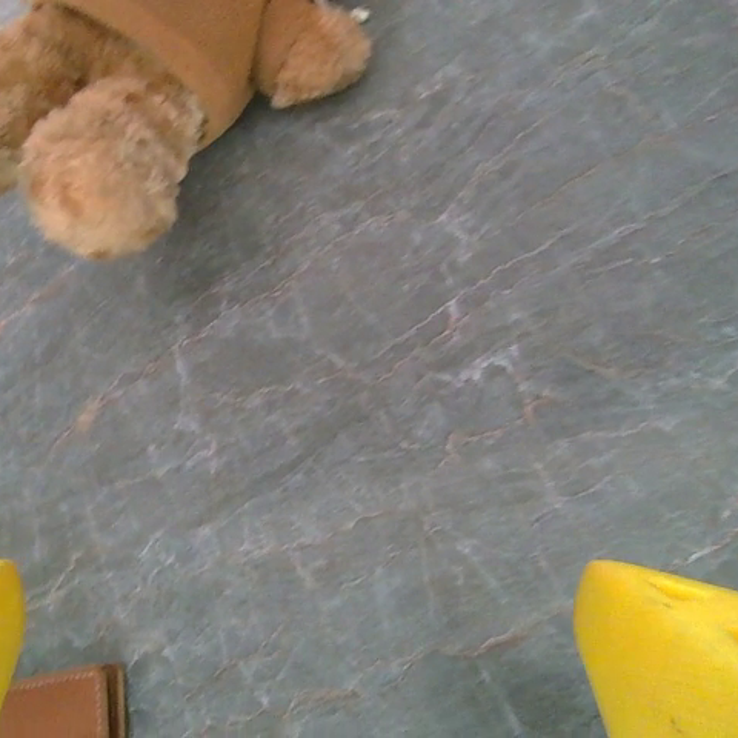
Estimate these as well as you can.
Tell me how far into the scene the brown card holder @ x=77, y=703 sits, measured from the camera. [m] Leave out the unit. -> 0.242
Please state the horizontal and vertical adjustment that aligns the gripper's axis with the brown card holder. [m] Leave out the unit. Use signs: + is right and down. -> (-0.090, 0.158)
